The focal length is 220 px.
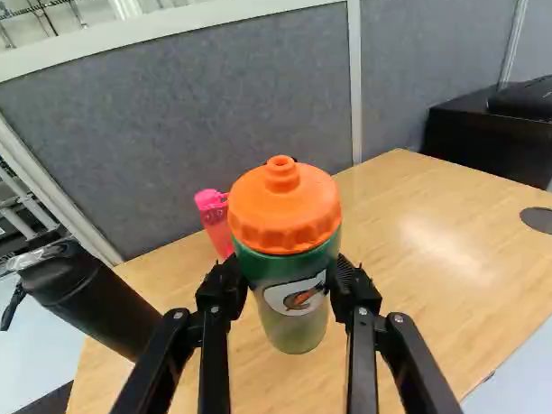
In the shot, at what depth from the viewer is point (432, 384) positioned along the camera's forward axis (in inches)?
3.13

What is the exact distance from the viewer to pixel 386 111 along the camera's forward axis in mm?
765

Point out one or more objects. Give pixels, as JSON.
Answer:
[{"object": "green bottle", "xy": [296, 263]}]

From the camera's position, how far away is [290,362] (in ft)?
0.994

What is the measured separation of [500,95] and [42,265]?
1.111 meters

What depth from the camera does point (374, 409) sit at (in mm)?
73

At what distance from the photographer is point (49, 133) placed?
460mm

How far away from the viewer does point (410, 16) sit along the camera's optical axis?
0.650 metres

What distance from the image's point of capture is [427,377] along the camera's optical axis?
0.270 feet

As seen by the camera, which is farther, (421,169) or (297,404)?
(421,169)

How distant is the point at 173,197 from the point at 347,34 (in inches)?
26.30

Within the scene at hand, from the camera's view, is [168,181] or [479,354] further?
[168,181]

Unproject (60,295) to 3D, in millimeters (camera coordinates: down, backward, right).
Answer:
(94, -229, -229)

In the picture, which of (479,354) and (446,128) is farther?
(446,128)

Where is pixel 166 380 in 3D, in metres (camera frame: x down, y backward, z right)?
(0.079, -0.094, -0.050)

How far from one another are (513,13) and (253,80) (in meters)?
1.115

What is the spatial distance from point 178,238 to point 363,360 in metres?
0.675

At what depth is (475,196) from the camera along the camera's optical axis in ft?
1.659
